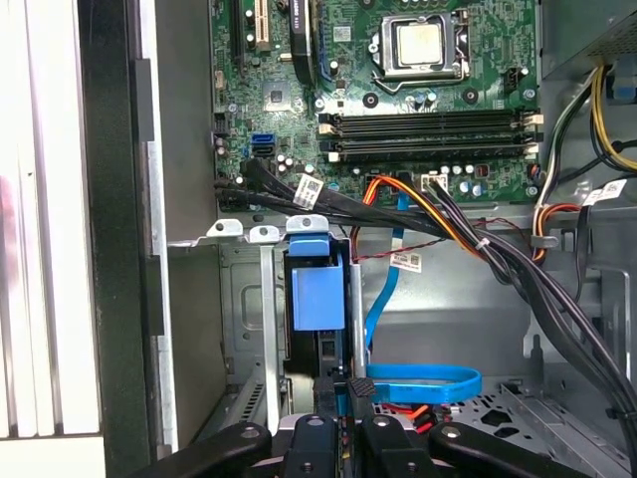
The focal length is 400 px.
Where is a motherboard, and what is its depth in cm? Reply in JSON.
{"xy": [341, 92], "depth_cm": 30.0}
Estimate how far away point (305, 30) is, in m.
0.231
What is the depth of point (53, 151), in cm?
32.9
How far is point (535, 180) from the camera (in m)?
0.291
